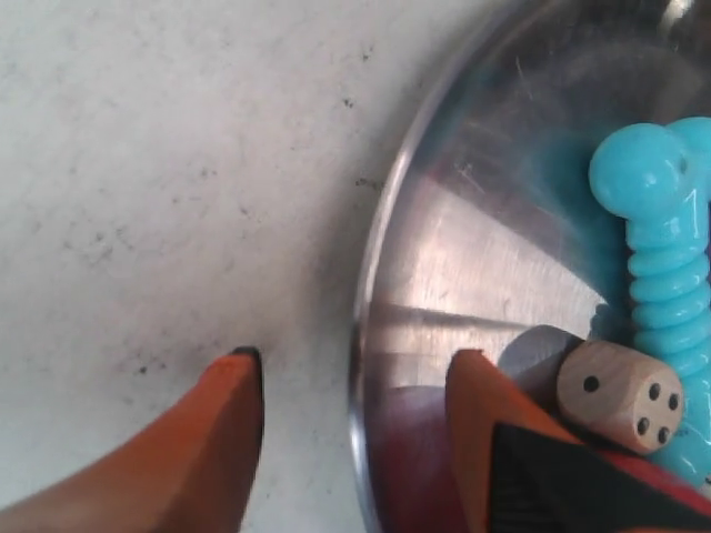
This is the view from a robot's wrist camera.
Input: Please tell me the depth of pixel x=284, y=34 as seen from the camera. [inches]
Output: Around 5.7in
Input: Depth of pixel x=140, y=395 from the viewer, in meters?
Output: Around 0.131m
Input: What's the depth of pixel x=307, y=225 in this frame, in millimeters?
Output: Around 150mm
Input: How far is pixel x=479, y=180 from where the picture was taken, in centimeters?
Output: Around 17.1cm
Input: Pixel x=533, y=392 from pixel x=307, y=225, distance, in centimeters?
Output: Around 10.0cm
